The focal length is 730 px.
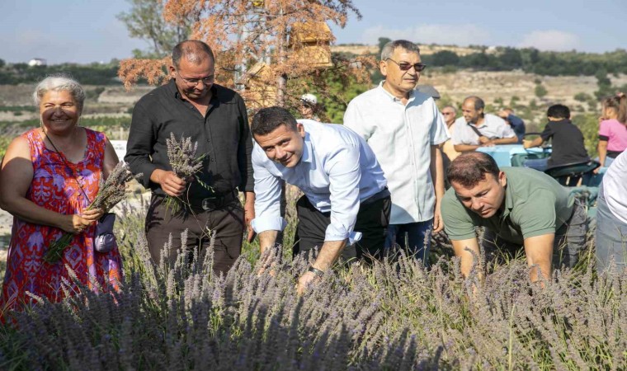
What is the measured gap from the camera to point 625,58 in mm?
74625

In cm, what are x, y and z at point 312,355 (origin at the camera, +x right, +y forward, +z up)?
(0, 228, -54)

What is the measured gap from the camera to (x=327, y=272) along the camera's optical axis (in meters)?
3.35

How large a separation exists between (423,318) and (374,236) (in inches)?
41.6

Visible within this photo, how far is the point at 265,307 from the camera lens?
2508 millimetres

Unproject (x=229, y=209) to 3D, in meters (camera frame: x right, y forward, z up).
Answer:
(-0.50, 4.31, -0.14)

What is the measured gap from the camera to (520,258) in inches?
174

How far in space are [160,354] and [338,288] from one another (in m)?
1.24

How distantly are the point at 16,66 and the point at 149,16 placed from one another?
178 feet

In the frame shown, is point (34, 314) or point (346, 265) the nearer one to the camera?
point (34, 314)

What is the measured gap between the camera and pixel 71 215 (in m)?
3.74

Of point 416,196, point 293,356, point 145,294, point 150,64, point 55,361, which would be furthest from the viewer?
point 150,64

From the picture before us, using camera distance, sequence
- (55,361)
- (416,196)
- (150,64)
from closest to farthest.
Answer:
1. (55,361)
2. (416,196)
3. (150,64)

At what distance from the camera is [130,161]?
4.12m

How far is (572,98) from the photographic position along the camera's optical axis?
51812mm

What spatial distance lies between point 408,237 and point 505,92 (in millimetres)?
54017

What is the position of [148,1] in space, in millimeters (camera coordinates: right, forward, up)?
(-5784, 25547, 6479)

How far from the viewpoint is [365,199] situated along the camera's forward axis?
434 cm

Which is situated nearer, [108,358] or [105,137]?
[108,358]

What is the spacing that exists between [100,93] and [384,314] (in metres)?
57.2

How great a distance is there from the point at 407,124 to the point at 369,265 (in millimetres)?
1082

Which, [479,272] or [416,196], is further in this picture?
[416,196]

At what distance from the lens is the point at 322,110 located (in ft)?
20.4
